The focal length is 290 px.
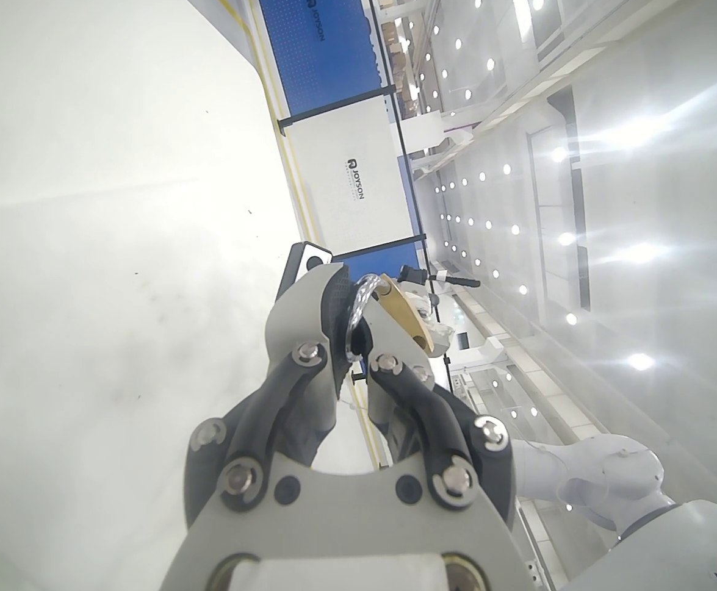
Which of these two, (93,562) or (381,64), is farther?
(381,64)

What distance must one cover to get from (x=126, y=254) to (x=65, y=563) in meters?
0.19

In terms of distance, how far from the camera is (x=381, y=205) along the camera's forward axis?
9.816ft

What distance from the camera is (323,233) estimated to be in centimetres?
317.1

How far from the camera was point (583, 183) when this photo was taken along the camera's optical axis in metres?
4.06

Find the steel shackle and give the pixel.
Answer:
(353, 330)

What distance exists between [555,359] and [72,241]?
6608 millimetres

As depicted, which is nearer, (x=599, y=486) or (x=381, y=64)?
(x=599, y=486)

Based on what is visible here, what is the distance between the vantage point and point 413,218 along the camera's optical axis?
3.02 metres

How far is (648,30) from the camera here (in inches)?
99.47

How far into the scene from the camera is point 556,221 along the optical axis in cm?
481.1

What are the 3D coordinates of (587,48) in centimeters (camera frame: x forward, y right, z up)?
(298.4, 260.8, 280.0)

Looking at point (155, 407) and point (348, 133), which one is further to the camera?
point (348, 133)

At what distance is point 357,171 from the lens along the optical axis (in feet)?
9.53

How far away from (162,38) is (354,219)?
2.84 metres

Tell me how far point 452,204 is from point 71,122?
8153mm

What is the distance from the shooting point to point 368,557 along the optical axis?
0.07 meters

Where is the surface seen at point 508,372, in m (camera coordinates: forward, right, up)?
(6.220, 3.211, -1.658)
